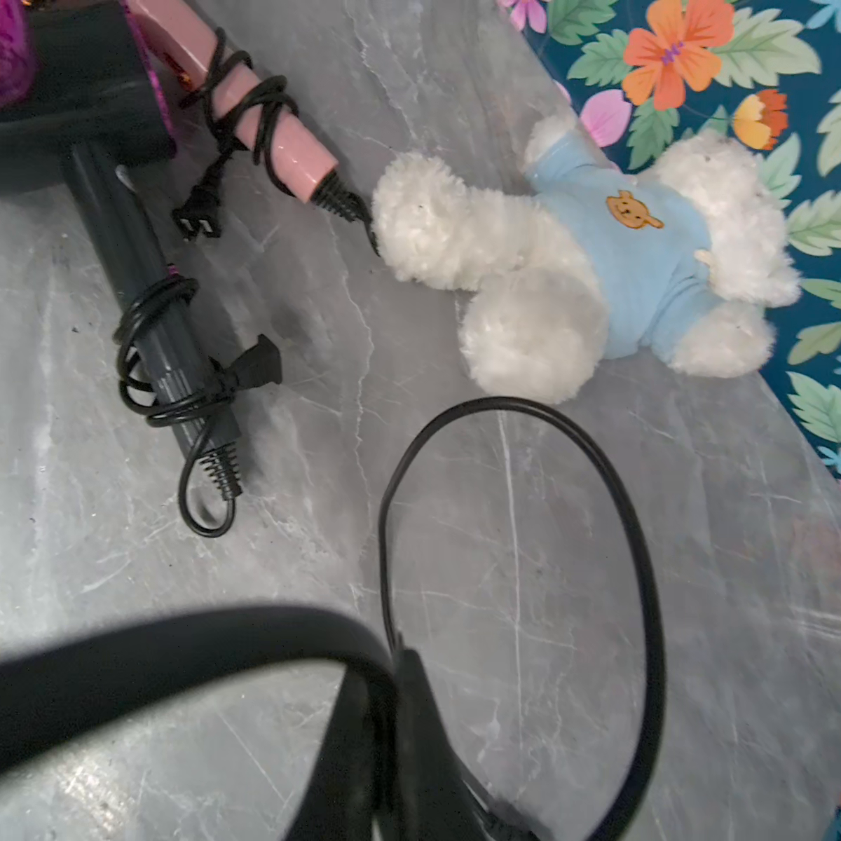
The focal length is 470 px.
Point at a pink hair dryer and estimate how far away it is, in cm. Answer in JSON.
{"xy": [247, 106], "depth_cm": 28.2}
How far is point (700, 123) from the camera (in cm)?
37.8
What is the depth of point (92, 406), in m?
0.28
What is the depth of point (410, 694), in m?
0.08
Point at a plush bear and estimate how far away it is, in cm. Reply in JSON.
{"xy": [612, 264], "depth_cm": 29.1}
